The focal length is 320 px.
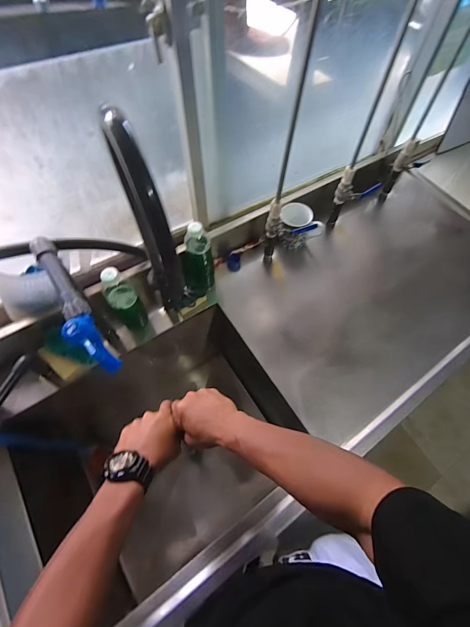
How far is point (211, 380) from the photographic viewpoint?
3.646 feet

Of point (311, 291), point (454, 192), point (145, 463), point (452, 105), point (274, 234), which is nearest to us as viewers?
point (145, 463)

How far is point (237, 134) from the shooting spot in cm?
75.1

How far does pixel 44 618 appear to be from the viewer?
32.3 cm

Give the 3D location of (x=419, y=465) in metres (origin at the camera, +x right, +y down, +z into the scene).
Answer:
(0.808, 0.655, 1.404)

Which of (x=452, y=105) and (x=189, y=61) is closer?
(x=189, y=61)

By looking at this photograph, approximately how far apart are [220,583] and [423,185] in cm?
123.7

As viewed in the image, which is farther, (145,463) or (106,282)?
(106,282)

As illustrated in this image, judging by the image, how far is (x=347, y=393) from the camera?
75.1 centimetres

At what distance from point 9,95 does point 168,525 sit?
99.8cm

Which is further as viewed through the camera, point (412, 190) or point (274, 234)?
point (412, 190)

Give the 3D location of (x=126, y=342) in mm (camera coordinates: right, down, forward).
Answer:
(-264, 66, 840)

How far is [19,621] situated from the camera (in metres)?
0.32

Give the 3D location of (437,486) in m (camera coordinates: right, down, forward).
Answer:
(0.867, 0.726, 1.368)

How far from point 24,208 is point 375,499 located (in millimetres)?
748

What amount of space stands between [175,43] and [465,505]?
72.57 inches

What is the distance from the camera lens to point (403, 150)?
89.0 cm

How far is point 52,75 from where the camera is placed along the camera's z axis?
512 millimetres

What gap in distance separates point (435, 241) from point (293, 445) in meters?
0.79

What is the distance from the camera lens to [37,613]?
1.065ft

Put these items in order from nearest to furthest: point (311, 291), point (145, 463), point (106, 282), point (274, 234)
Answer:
1. point (145, 463)
2. point (106, 282)
3. point (274, 234)
4. point (311, 291)

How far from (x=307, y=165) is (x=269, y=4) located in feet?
4.61

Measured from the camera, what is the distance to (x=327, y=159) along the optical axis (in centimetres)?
97.6
